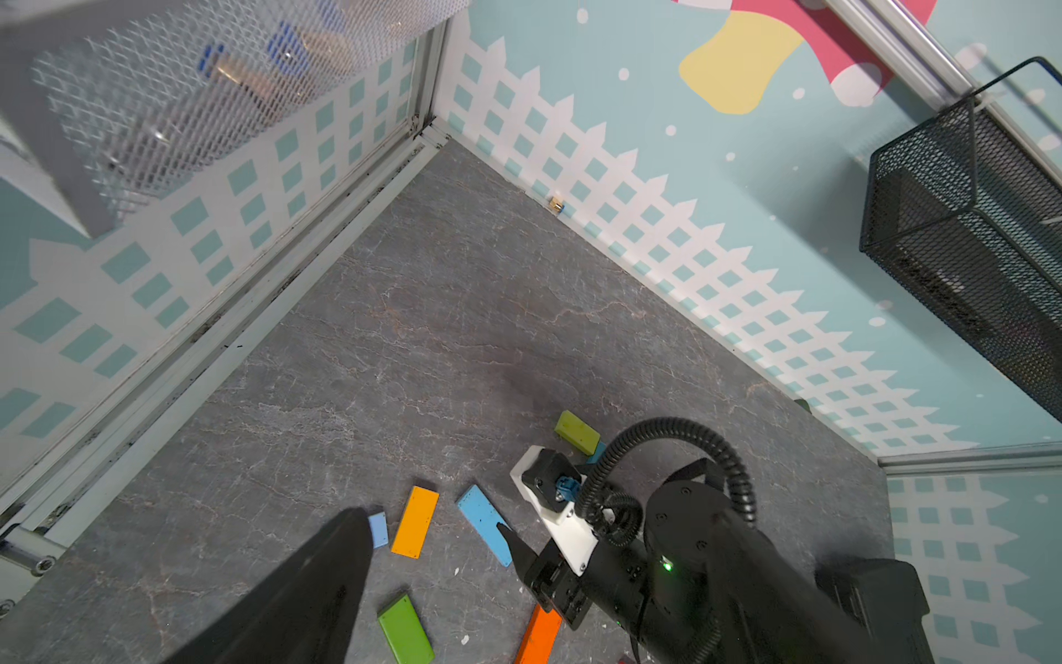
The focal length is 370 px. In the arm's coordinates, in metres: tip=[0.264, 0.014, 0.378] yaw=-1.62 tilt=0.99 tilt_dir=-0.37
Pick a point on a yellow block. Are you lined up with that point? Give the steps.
Yellow block: pixel (418, 513)
Where the gripper would land, going straight down: (389, 518)
Offset right in the picture ≈ 0.027 m
Offset up in the picture ≈ 0.004 m
Picture right, in the arm's axes = (cos(yaw), sin(yaw)) = (cos(-1.62), sin(-1.62)) = (-0.049, -0.999)
Picture up, in the arm's axes = (-sin(yaw), cos(yaw)) = (0.999, -0.049)
Move = offset right × picture right + offset up × picture up = 0.027 × (-0.049, -0.999) + 0.004 × (0.999, -0.049) = (0.003, -0.027) m
Goal = tip + move = (0.264, 0.014) + (0.003, -0.027) = (0.267, -0.013) m
Distance to move = √(0.003² + (-0.027)²) = 0.027 m
Lined up (within 0.02 m)? 0.027 ≥ 0.02, so no
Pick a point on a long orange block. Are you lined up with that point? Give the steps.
Long orange block: pixel (540, 628)
Where the gripper would land, going straight down: (389, 518)
Offset right in the picture ≈ 0.169 m
Offset up in the picture ≈ -0.102 m
Picture right, in the arm's axes = (cos(yaw), sin(yaw)) = (cos(-1.62), sin(-1.62)) = (-0.049, -0.999)
Picture up, in the arm's axes = (-sin(yaw), cos(yaw)) = (0.999, -0.049)
Move = offset right × picture right + offset up × picture up = 0.169 × (-0.049, -0.999) + (-0.102) × (0.999, -0.049) = (-0.110, -0.164) m
Goal = tip + move = (0.264, 0.014) + (-0.110, -0.164) = (0.154, -0.150) m
Distance to move = √((-0.110)² + (-0.164)²) = 0.197 m
Lined up (within 0.02 m)? 0.197 ≥ 0.02, so no
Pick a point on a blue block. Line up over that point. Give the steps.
Blue block: pixel (473, 503)
Where the gripper would land, going straight down: (389, 518)
Offset right in the picture ≈ 0.087 m
Offset up in the picture ≈ 0.013 m
Picture right, in the arm's axes = (cos(yaw), sin(yaw)) = (cos(-1.62), sin(-1.62)) = (-0.049, -0.999)
Picture up, in the arm's axes = (-sin(yaw), cos(yaw)) = (0.999, -0.049)
Move = offset right × picture right + offset up × picture up = 0.087 × (-0.049, -0.999) + 0.013 × (0.999, -0.049) = (0.009, -0.088) m
Goal = tip + move = (0.264, 0.014) + (0.009, -0.088) = (0.273, -0.074) m
Distance to move = √(0.009² + (-0.088)²) = 0.088 m
Lined up before moving (within 0.02 m)? 0.088 ≥ 0.02, so no
